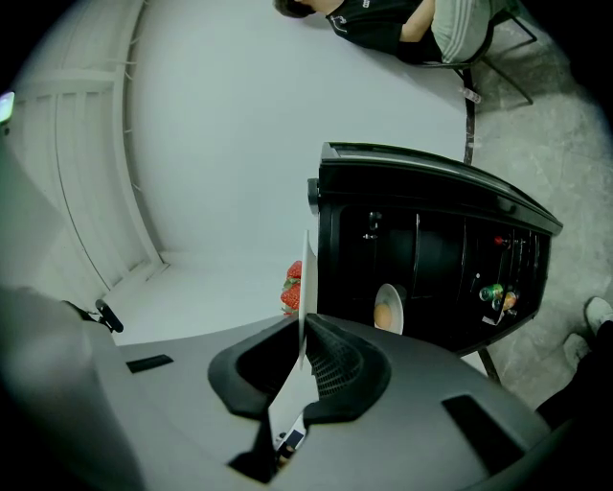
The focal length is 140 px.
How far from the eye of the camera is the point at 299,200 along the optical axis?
803 mm

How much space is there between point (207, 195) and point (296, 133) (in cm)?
68.8

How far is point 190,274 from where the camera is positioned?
109.9 centimetres

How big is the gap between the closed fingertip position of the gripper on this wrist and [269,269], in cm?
101.9

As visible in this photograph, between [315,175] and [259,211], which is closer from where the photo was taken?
[315,175]

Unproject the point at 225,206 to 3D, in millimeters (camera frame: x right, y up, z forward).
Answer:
(-531, 250, 863)

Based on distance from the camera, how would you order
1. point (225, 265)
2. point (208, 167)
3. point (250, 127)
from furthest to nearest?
point (225, 265)
point (208, 167)
point (250, 127)

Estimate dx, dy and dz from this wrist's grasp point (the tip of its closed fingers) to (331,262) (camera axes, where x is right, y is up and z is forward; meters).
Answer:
(0.047, 0.025, 0.119)

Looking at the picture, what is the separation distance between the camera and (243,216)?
2.903ft

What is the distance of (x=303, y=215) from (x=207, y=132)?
0.78m

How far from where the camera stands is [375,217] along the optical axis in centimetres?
24.4

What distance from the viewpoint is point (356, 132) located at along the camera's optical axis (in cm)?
59.1

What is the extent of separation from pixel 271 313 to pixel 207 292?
0.55 metres

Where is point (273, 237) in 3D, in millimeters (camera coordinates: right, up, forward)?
(-217, 49, 937)

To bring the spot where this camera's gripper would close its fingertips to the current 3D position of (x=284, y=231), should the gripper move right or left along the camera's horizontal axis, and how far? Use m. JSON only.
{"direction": "left", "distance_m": 0.129}

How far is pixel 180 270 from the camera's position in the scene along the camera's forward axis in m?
1.14

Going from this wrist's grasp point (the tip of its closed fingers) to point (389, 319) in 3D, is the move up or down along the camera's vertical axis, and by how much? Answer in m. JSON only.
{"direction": "down", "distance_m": 0.114}

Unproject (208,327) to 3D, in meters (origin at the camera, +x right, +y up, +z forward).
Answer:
(-0.586, -0.495, 0.698)

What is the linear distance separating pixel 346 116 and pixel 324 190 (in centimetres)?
69.3

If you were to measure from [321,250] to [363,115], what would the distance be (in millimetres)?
766

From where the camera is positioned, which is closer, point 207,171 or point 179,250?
point 207,171

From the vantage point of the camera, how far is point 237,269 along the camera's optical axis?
1.12m

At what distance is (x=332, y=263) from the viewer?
0.23 meters

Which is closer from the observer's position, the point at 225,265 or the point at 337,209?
the point at 337,209

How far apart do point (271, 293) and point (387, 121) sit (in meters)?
1.23

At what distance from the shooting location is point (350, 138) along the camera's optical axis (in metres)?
0.61

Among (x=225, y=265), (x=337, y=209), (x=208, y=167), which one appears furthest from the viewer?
(x=225, y=265)
